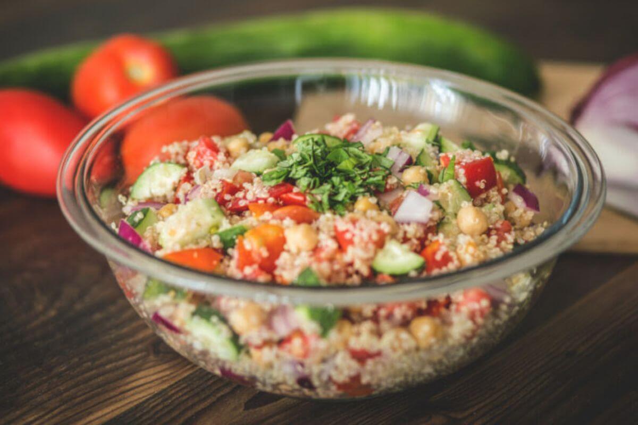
Input: Depth estimate for the diced cucumber near (191,222), please. Reply in plain English.
Output: It's 0.381 metres away.
Input: How far away from the viewer does the glass bowl near (363,312) sit? Reply in plain English.
Output: 0.346 metres, roughly.
Input: What's the camera depth reading for the red tomato near (176,128)? Reply in plain English.
Output: I'd say 0.495 metres.
Input: Which of these is closer to the viewer: the surface at (489,118) or the surface at (402,217)? Reply in plain English.
Output: Closer: the surface at (402,217)
Input: Which of these is closer to the viewer: the surface at (357,80) or the diced red tomato near (196,258)? Reply in plain English.
Output: The nearer one is the diced red tomato near (196,258).
Input: How far off is the red tomato near (176,128) from the glass bowl near (363,312)? Reply in plain English.
Output: Roughly 0.189 metres.
